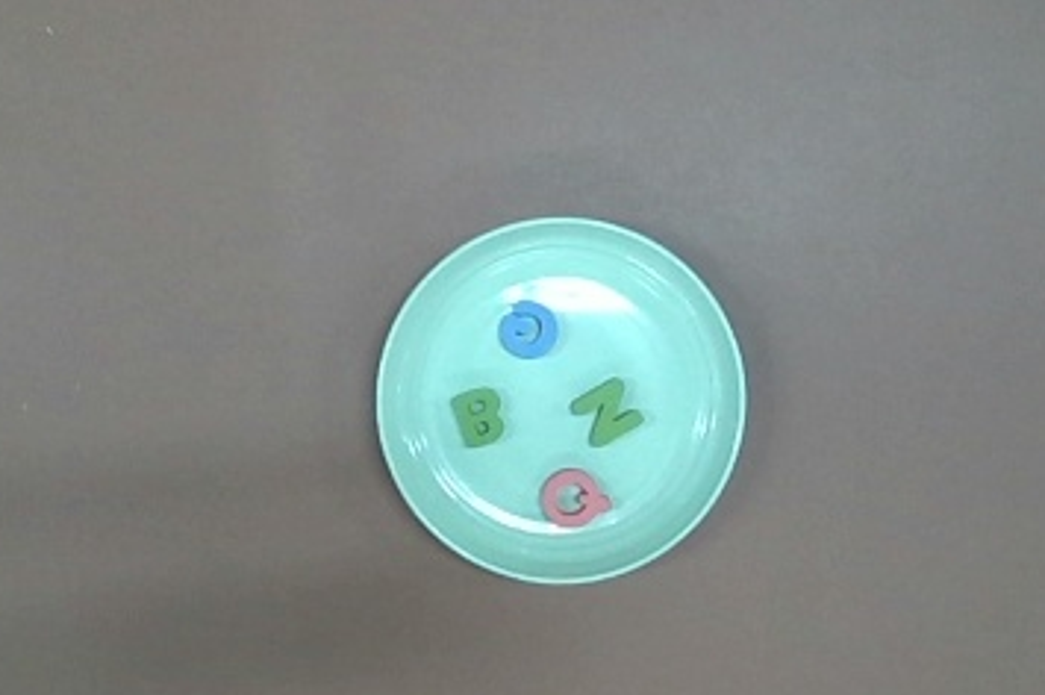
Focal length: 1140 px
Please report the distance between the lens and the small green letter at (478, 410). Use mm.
around 634 millimetres

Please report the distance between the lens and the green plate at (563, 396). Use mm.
around 633 millimetres

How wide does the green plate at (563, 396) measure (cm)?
around 19.6 centimetres

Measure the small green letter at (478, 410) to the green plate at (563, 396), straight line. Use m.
around 0.048 metres

